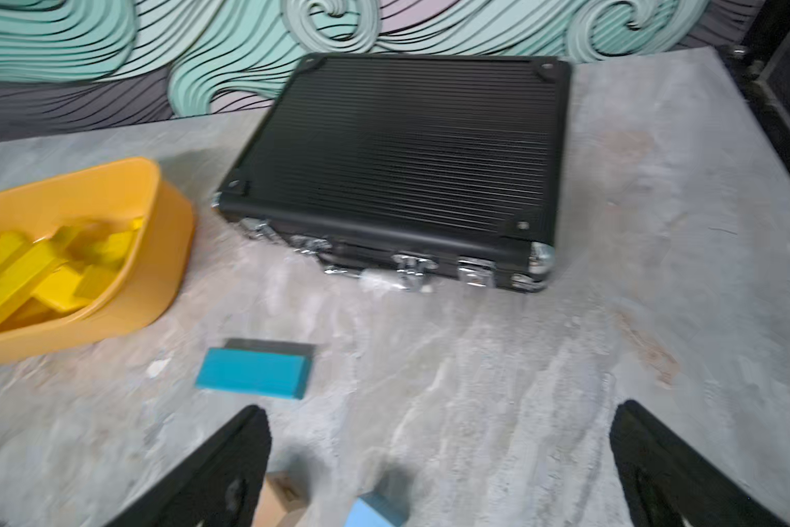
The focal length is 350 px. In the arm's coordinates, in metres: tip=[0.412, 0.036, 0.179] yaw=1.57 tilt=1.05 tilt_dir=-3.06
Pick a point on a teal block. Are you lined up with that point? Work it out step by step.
Teal block: at (245, 372)
Spot straight below the gripper: (465, 450)
Error right in the image: about -0.171 m
Error up in the image: about 0.048 m
Image right, in the arm's axes = (cos(yaw), sin(yaw)) = (cos(1.57), sin(1.57)) = (0.001, 1.000)
Image up, in the arm's axes = (-sin(yaw), cos(yaw)) = (-1.000, 0.001)
Move = error right * image right + error up * image up = -0.171 * (0.001, 1.000) + 0.048 * (-1.000, 0.001) = (-0.048, -0.171) m
New position = tip + move = (0.412, 0.036) + (-0.048, -0.171) = (0.364, -0.135) m
Length of the move = sqrt((-0.048)^2 + (-0.171)^2) = 0.178 m
Lined up (within 0.02 m)? 0.178 >= 0.02, so no
